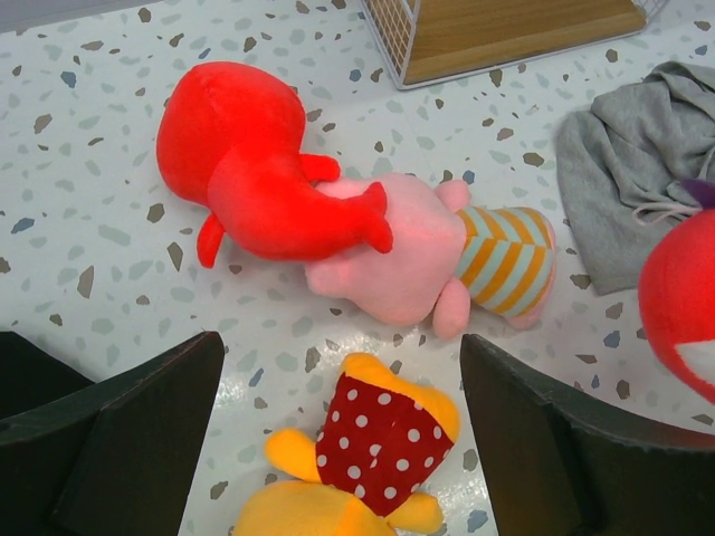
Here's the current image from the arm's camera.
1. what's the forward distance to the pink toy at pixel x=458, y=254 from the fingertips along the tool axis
5.4 in
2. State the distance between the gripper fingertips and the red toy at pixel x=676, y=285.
7.1 in
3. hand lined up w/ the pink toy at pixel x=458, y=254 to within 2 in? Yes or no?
no
